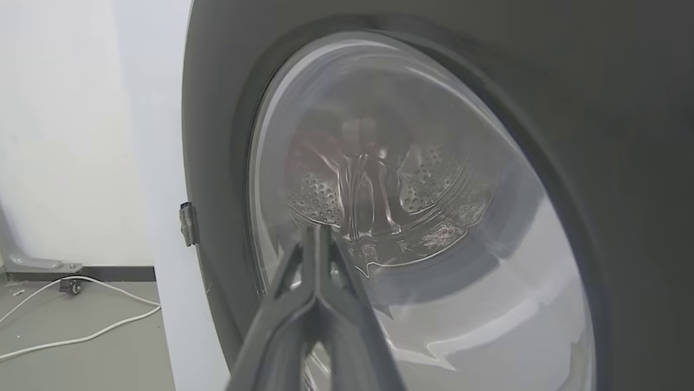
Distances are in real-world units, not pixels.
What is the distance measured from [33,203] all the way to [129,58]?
0.93 metres

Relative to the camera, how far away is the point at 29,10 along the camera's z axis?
0.88 metres

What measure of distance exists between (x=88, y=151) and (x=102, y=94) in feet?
0.53

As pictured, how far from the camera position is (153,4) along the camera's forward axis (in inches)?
15.04

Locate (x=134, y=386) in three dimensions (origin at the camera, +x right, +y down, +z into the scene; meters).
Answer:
(-0.441, 0.396, 0.776)

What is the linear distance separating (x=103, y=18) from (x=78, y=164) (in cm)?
38.2

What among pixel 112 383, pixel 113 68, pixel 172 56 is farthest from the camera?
pixel 113 68

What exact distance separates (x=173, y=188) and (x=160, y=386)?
1.837ft

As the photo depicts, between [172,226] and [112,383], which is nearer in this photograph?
[172,226]

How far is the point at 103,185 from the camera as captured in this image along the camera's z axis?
1039 mm

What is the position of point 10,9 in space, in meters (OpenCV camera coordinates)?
(-0.787, -0.438, 0.874)

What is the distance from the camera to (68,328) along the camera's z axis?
94.3 cm

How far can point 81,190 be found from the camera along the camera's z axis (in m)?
1.04

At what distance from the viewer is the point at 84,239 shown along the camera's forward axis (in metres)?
1.09

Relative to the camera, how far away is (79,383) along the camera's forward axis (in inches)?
30.58

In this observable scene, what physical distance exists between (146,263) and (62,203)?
0.28 m

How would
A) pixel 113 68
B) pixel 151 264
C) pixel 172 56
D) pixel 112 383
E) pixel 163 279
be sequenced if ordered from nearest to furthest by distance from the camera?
pixel 172 56, pixel 163 279, pixel 112 383, pixel 113 68, pixel 151 264

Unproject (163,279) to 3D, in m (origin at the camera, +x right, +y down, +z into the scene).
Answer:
(-0.229, 0.104, 0.477)

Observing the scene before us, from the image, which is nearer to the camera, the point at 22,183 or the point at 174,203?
the point at 174,203

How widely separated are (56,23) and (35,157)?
356mm

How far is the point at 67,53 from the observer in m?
0.92

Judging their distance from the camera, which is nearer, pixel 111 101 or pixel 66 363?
pixel 66 363

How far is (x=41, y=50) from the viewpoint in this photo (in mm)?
910
